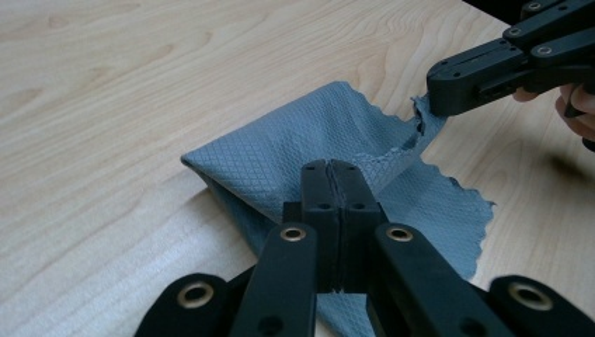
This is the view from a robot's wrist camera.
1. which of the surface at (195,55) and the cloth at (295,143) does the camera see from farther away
the surface at (195,55)
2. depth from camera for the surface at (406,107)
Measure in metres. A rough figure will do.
around 0.23 metres
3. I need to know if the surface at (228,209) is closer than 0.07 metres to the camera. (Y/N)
N
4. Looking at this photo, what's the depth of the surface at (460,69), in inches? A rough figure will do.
around 6 inches
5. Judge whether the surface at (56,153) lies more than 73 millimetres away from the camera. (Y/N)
Y
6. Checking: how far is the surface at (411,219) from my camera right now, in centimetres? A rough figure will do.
around 17 centimetres
